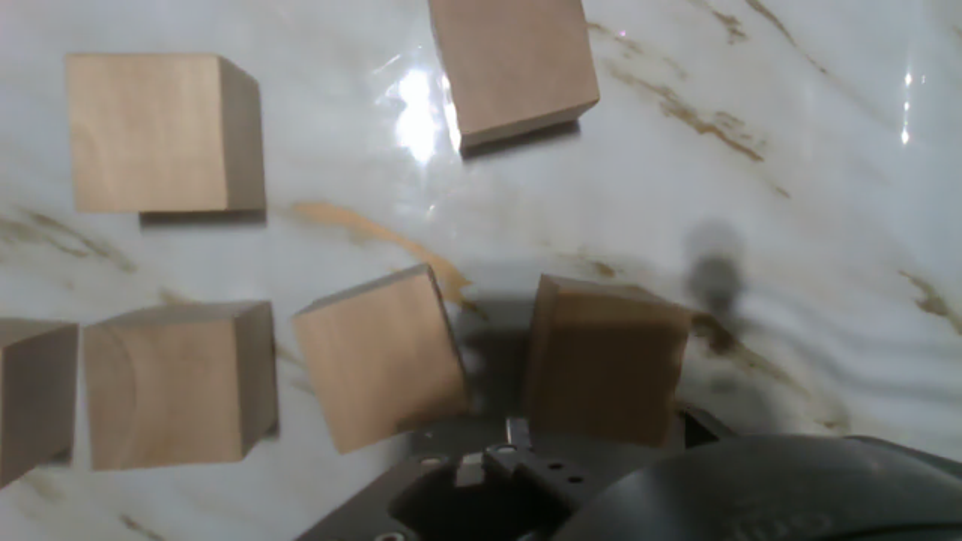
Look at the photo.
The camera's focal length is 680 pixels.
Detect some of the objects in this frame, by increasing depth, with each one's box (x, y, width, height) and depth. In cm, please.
- wooden cube: [66, 54, 200, 158]; 26.4 cm
- wooden cube: [430, 0, 170, 147]; 26.9 cm
- wooden cube: [83, 302, 195, 168]; 27.0 cm
- wooden cube: [295, 266, 174, 186]; 27.9 cm
- wooden cube: [523, 275, 170, 171]; 28.1 cm
- wooden cube: [0, 319, 78, 168]; 29.3 cm

